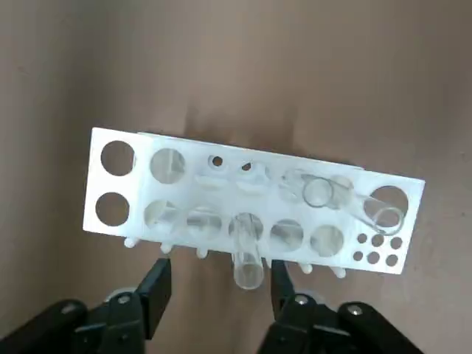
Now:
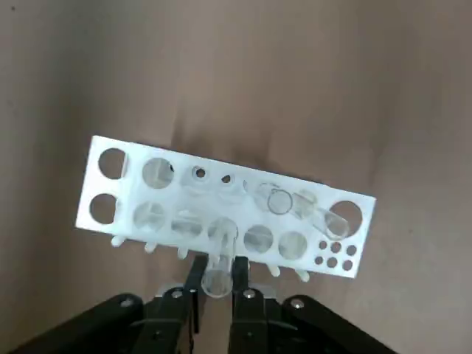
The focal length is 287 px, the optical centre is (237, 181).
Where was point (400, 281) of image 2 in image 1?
[450, 277]
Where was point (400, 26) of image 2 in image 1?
out of view
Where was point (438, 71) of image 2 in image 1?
out of view
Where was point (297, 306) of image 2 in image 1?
on the gripper
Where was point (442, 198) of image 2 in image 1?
out of view
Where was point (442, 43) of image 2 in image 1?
out of view
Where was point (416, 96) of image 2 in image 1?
out of view
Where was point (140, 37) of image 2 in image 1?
out of view
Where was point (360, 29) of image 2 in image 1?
out of view
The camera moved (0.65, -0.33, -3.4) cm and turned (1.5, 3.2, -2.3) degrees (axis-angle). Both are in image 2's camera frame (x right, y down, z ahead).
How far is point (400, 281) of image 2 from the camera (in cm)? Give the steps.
In image 1: (450, 277)
Lens distortion: small
Without the rotation = (450, 277) rotated by (-1.5, -3.2, 2.3) degrees = (424, 290)
Shift in x = 424 - 400 = 24 px
Pixels from centre = 424 - 237 = 187 px
Depth = (focal length × move right - pixels from centre × move ahead) / shift = (287 × 0.65 - 187 × (-3.4)) / 24 = (186.55 - (-635.8)) / 24 = 822.35 / 24 = 34.3 cm
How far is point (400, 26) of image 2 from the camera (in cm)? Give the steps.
In image 1: out of view, so can't triangulate
Depth ≈ 31.0 cm
